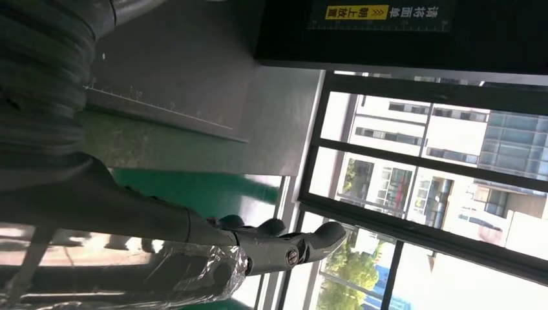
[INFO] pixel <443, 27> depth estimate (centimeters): 35.2
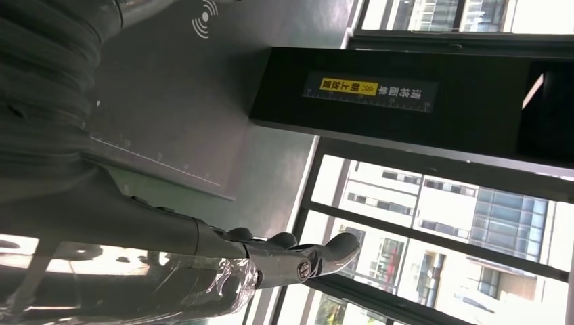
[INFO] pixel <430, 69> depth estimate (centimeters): 41.4
